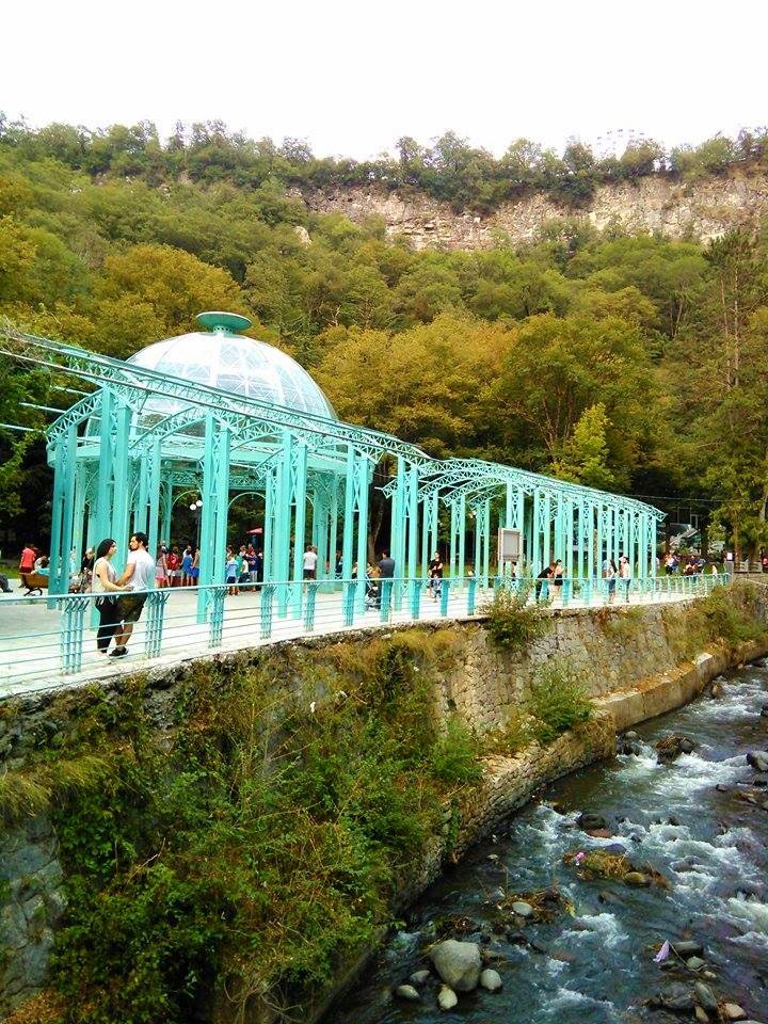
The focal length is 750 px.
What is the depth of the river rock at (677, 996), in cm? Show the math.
Edges: (662, 998), (694, 998)
True size: about 30.7 cm
Size in pixels = 694 - 662 = 32 px
Distance = focal length * true size / size in pixels = 750 * 30.7 / 32 = 719.5 cm
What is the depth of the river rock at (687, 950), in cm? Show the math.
Edges: (672, 951), (703, 948)
True size: about 33.4 cm
Size in pixels = sqrt((703 - 672)^2 + (951 - 948)^2) = 31 px
Distance = focal length * true size / size in pixels = 750 * 33.4 / 31 = 808.1 cm
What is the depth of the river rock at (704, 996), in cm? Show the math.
Edges: (695, 982), (716, 1010)
True size: about 33.5 cm
Size in pixels = sqrt((716 - 695)^2 + (1010 - 982)^2) = 35 px
Distance = focal length * true size / size in pixels = 750 * 33.5 / 35 = 717.9 cm
